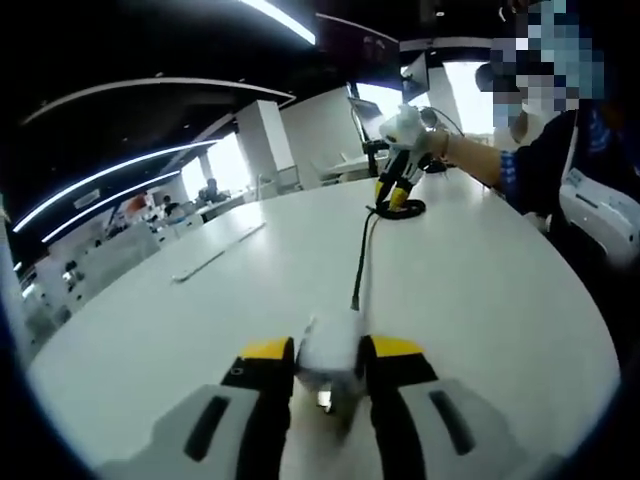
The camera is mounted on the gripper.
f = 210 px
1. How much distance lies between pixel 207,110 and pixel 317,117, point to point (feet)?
8.5 feet.
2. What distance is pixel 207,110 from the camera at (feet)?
10.7 feet.
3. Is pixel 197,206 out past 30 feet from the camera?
No.
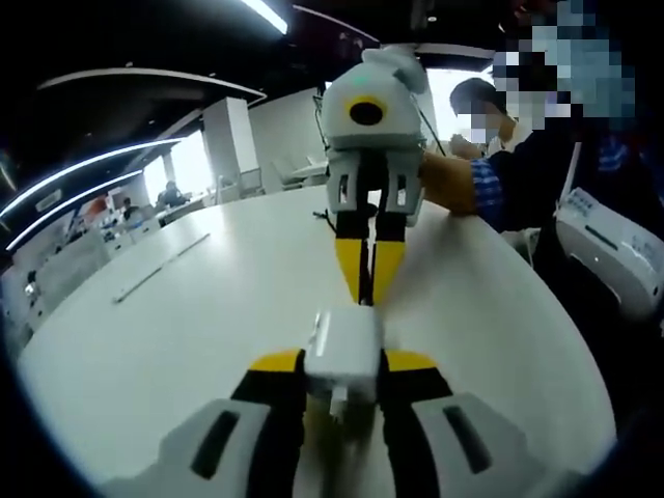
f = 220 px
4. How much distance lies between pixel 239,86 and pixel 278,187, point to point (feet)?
8.2 feet.
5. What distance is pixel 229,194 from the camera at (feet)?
10.7 feet.
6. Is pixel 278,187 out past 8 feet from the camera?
Yes.
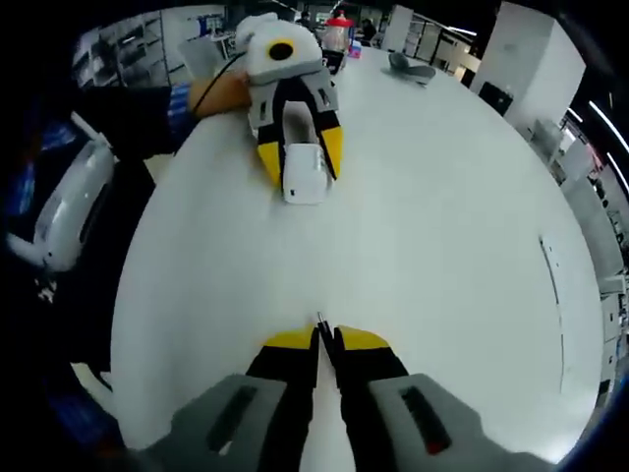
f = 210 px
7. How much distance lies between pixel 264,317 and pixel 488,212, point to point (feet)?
1.0 feet.
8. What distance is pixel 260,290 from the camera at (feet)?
0.5 feet.
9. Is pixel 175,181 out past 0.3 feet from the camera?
Yes.
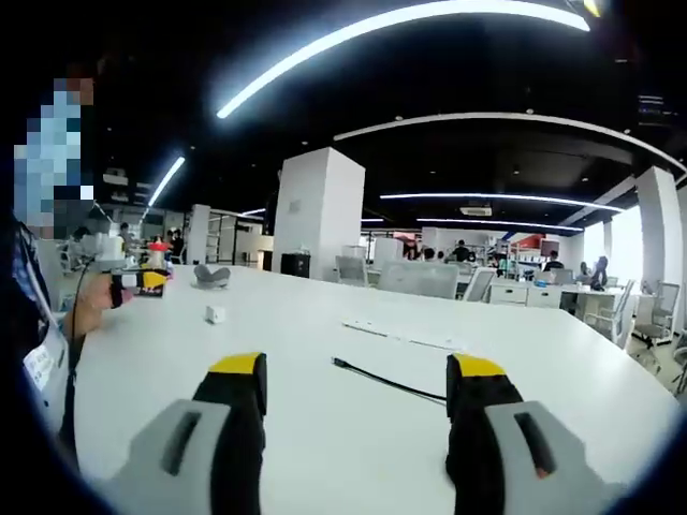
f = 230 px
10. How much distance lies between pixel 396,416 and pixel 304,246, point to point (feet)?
10.5 feet.
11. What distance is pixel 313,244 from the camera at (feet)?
10.4 feet.
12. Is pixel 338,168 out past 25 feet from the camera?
No.
